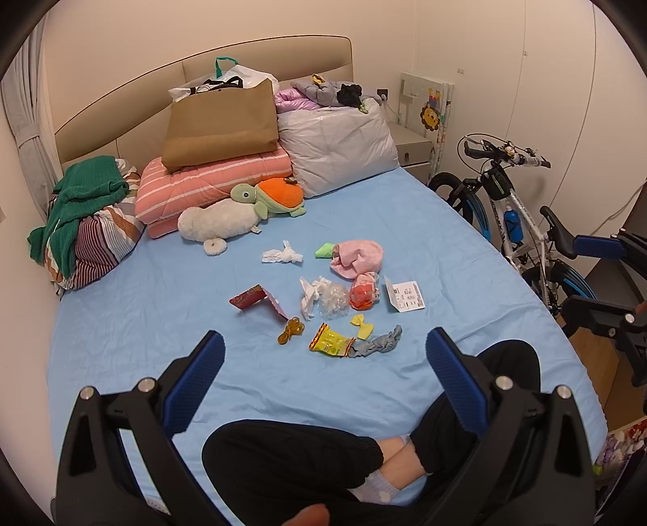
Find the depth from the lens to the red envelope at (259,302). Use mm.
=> 607
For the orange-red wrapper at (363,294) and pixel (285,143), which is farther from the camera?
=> pixel (285,143)
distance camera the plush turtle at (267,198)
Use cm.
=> 77.0
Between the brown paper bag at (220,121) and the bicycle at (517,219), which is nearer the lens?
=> brown paper bag
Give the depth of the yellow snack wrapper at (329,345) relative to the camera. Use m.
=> 0.511
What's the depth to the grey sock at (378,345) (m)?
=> 0.511
